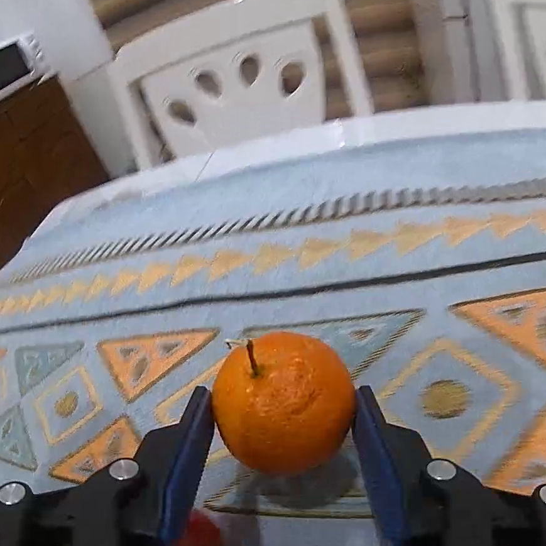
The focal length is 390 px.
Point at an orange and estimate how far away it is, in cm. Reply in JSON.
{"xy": [281, 417], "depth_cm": 10.3}
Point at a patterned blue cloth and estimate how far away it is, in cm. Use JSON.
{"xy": [533, 301], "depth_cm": 15.0}
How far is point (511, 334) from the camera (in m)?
0.145
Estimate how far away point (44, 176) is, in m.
1.284
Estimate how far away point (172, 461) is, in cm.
8.2
